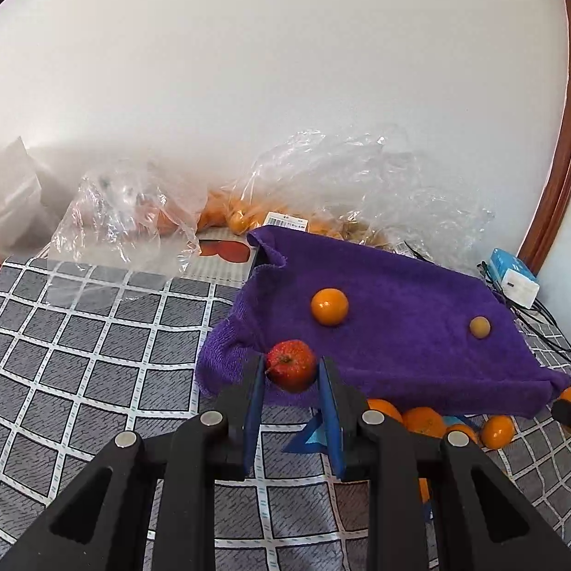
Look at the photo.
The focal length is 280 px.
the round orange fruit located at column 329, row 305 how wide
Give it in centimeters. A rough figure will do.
3
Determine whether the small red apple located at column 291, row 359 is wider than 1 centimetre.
yes
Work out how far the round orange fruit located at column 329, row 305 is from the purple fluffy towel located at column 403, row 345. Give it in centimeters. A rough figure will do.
9
